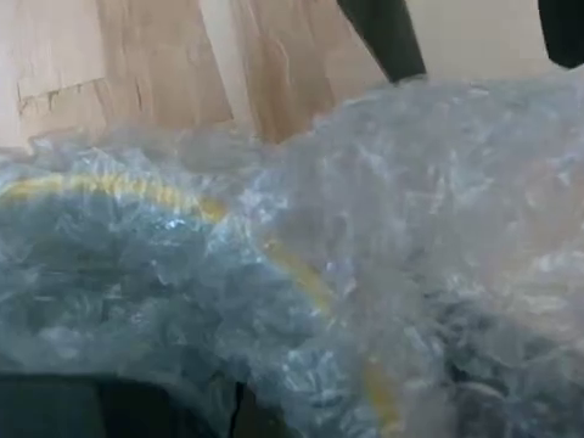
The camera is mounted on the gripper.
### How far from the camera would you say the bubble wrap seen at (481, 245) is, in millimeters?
About 161 mm

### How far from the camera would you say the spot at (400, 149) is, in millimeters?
About 169 mm

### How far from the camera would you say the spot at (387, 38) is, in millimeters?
About 117 mm

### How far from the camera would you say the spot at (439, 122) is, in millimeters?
About 175 mm

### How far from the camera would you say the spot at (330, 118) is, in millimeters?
About 175 mm

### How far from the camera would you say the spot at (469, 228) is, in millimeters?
About 161 mm

